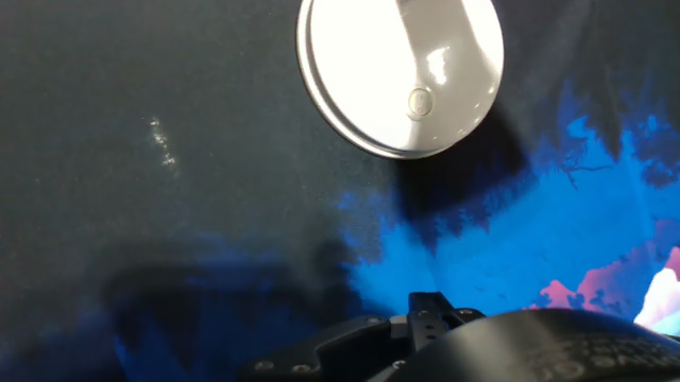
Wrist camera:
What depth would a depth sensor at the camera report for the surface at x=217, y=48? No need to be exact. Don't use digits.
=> Twenty-eight centimetres.
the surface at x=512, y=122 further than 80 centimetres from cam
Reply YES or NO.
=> NO.
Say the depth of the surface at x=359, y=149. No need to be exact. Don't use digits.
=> Thirty-one centimetres.
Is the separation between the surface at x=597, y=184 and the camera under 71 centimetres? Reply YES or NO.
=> YES.
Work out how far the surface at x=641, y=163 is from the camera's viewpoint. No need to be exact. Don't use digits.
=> Forty-two centimetres.
